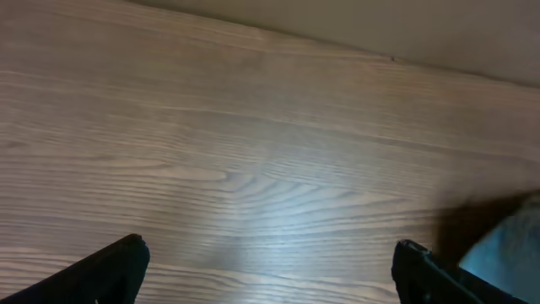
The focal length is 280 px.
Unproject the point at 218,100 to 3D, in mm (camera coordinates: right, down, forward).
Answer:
(-77, -78, 406)

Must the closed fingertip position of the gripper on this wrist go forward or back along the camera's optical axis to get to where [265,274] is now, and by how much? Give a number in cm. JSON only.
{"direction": "forward", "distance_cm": 24.6}

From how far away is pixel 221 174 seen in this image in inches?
14.65

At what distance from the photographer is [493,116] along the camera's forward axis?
0.489 m

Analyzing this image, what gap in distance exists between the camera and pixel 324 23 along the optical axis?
43.0 centimetres

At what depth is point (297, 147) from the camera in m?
0.404

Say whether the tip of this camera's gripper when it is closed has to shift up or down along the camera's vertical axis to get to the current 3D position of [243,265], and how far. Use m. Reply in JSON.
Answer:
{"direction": "down", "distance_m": 0.107}

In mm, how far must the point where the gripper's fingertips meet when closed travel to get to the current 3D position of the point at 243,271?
270

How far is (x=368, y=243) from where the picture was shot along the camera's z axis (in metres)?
0.376

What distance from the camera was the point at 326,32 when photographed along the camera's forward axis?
452mm

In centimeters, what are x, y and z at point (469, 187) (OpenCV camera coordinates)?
(31.7, 5.6, 43.3)

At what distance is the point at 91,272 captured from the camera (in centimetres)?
6.7

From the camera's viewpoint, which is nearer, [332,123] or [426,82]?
[332,123]

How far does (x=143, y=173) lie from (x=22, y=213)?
138 millimetres

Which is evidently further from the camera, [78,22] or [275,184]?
[78,22]

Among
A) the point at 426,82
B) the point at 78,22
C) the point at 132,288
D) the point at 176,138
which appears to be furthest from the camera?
the point at 426,82

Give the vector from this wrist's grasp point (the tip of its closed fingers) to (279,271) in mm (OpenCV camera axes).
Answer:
(12, 116, 250)

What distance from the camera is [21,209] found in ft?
1.044

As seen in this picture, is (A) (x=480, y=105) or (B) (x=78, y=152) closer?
(B) (x=78, y=152)

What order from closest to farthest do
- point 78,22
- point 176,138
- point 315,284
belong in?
1. point 315,284
2. point 176,138
3. point 78,22

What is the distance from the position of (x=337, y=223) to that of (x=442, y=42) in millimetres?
339

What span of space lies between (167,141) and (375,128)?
31.5 centimetres

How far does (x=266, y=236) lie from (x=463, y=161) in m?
0.349

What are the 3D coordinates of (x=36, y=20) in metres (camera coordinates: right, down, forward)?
(-0.343, -0.193, 0.397)

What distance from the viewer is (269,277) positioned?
0.341 m

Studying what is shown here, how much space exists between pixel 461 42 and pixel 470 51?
0.103ft

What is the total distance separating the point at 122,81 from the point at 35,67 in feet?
0.378
